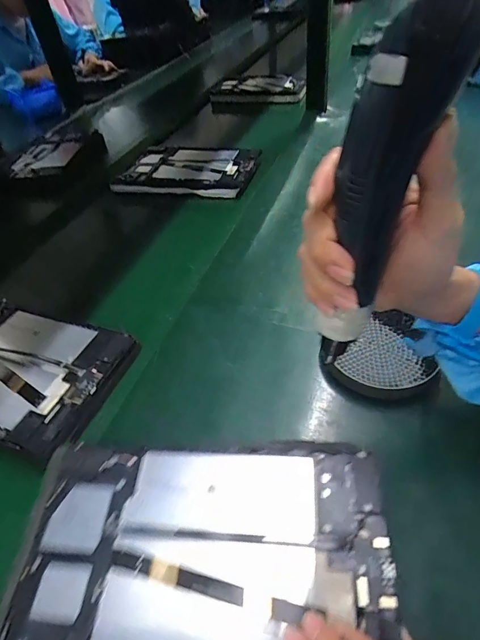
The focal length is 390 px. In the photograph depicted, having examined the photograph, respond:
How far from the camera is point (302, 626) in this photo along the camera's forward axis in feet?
0.746

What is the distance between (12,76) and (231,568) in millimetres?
1403

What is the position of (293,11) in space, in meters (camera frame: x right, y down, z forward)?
(0.199, -1.148, 1.455)

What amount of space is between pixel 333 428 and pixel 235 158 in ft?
1.741

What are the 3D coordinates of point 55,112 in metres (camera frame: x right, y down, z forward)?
(-0.511, -0.575, 1.086)

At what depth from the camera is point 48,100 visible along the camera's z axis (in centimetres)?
106.2

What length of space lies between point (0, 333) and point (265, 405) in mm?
321

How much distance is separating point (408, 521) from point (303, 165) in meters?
0.583

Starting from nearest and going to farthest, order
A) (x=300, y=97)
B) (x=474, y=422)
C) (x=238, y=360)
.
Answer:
(x=474, y=422), (x=238, y=360), (x=300, y=97)

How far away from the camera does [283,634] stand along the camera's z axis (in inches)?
8.93

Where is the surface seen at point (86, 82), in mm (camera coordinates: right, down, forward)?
(-462, -715, 1178)

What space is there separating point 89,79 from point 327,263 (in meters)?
1.314

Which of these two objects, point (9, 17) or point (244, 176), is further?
point (9, 17)

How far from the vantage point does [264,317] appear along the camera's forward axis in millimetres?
456

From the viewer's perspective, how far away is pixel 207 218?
2.145ft

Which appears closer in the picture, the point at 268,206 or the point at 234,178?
the point at 268,206

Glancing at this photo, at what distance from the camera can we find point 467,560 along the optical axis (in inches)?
11.01

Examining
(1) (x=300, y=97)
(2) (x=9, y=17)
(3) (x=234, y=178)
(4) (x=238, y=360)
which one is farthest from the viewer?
(2) (x=9, y=17)

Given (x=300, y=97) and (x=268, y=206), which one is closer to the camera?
(x=268, y=206)

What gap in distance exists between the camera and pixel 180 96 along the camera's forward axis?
1548mm

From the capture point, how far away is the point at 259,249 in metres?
0.553

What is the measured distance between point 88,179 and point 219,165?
1.710 feet

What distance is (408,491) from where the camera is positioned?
0.312 metres
